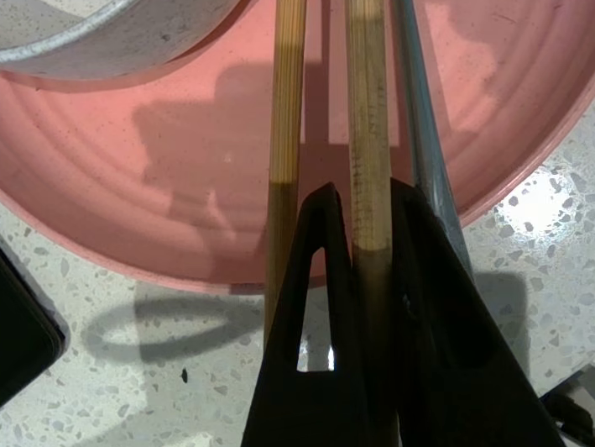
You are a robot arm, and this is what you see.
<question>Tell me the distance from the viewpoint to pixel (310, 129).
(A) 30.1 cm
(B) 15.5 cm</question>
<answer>(B)</answer>
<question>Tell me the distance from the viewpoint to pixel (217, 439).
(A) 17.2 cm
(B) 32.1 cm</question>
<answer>(A)</answer>
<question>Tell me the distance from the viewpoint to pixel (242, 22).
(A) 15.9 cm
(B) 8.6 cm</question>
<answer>(A)</answer>
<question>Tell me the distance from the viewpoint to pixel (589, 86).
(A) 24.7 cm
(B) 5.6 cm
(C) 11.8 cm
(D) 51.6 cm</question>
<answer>(C)</answer>
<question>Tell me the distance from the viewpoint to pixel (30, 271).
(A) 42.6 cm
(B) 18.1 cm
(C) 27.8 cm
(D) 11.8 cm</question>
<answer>(B)</answer>
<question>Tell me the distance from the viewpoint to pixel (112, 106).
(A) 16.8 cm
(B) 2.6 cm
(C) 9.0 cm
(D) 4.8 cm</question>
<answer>(A)</answer>
